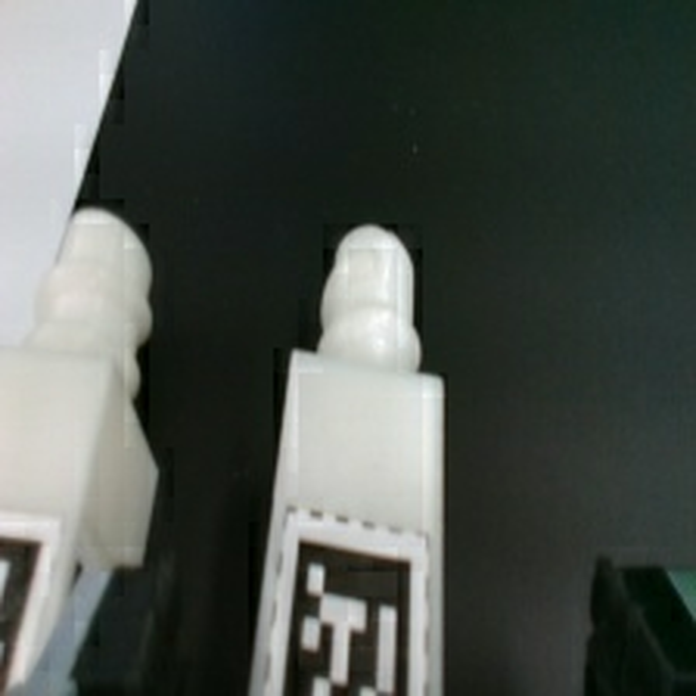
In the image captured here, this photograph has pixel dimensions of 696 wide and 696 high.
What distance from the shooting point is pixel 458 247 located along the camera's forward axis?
0.147 m

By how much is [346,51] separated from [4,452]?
4.94 inches

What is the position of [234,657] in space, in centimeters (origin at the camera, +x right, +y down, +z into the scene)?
(-2.6, 3.9, 10.8)

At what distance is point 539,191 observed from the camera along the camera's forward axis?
15.5 centimetres

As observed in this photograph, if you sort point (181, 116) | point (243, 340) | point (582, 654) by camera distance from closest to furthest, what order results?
point (582, 654), point (243, 340), point (181, 116)

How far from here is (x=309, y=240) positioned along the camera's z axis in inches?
5.75

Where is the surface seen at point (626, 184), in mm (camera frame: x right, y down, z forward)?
(87, -28, 157)

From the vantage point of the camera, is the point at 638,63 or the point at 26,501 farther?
the point at 638,63

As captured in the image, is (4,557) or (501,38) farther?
(501,38)

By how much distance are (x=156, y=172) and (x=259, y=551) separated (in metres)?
0.079

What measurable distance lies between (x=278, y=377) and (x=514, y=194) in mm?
81

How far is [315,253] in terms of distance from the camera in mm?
145

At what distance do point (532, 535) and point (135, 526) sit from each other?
0.301 feet

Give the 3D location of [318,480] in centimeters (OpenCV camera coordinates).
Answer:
(-0.6, 1.4, 8.9)

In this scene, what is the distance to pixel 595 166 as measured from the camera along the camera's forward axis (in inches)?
6.27

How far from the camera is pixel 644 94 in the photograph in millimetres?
171

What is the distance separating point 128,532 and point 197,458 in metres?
0.021

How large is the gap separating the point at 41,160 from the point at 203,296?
62 millimetres

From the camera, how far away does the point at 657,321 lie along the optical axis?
140 mm

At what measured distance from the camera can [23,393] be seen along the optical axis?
93 mm

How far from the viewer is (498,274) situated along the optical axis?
144mm

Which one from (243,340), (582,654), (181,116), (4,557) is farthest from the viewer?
(181,116)

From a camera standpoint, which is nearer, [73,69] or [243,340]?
[243,340]
